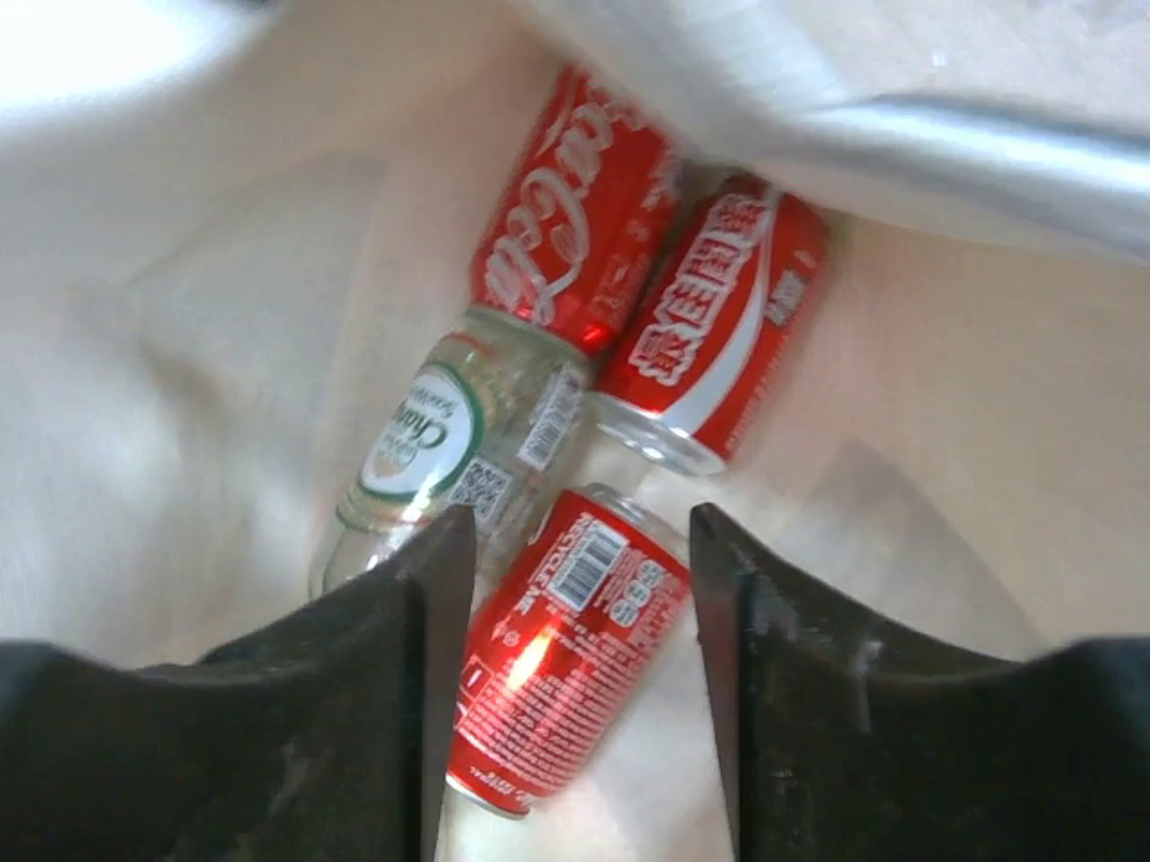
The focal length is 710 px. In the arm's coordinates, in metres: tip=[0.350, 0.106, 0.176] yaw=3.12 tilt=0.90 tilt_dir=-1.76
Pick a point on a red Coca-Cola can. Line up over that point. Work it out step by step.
Red Coca-Cola can: at (572, 237)
Spot straight below the gripper: (520, 478)
Error right in the picture ≈ 0.020 m
Error up in the picture ≈ 0.090 m
Picture right, in the arm's axes = (cos(yaw), sin(yaw)) = (cos(3.12), sin(3.12)) = (-1.000, 0.022)
Picture up, in the arm's axes = (-sin(yaw), cos(yaw)) = (-0.022, -1.000)
Move = error right * picture right + error up * picture up = 0.020 * (-1.000, 0.022) + 0.090 * (-0.022, -1.000) = (-0.022, -0.090) m
Target = tip + move = (0.350, 0.106) + (-0.022, -0.090) = (0.328, 0.016) m
Distance to move = sqrt((-0.022)^2 + (-0.090)^2) = 0.093 m
Lined up to begin with (within 0.02 m)? 0.093 >= 0.02, so no
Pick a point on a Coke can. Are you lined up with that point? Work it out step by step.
Coke can: at (685, 381)
Spot straight below the gripper: (520, 478)
Error right in the picture ≈ 0.064 m
Error up in the picture ≈ 0.037 m
Picture right, in the arm's axes = (cos(yaw), sin(yaw)) = (cos(3.12), sin(3.12)) = (-1.000, 0.022)
Picture up, in the arm's axes = (-sin(yaw), cos(yaw)) = (-0.022, -1.000)
Move = error right * picture right + error up * picture up = 0.064 * (-1.000, 0.022) + 0.037 * (-0.022, -1.000) = (-0.065, -0.036) m
Target = tip + move = (0.350, 0.106) + (-0.065, -0.036) = (0.285, 0.070) m
Distance to move = sqrt((-0.065)^2 + (-0.036)^2) = 0.074 m
Lined up (within 0.02 m)? 0.074 >= 0.02, so no
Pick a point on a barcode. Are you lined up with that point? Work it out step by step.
Barcode: at (593, 557)
Spot straight below the gripper: (520, 478)
Error right in the picture ≈ 0.026 m
Error up in the picture ≈ -0.027 m
Picture right, in the arm's axes = (cos(yaw), sin(yaw)) = (cos(3.12), sin(3.12)) = (-1.000, 0.022)
Picture up, in the arm's axes = (-sin(yaw), cos(yaw)) = (-0.022, -1.000)
Move = error right * picture right + error up * picture up = 0.026 * (-1.000, 0.022) + (-0.027) * (-0.022, -1.000) = (-0.025, 0.028) m
Target = tip + move = (0.350, 0.106) + (-0.025, 0.028) = (0.325, 0.134) m
Distance to move = sqrt((-0.025)^2 + 0.028^2) = 0.038 m
Lined up (within 0.02 m)? 0.038 >= 0.02, so no
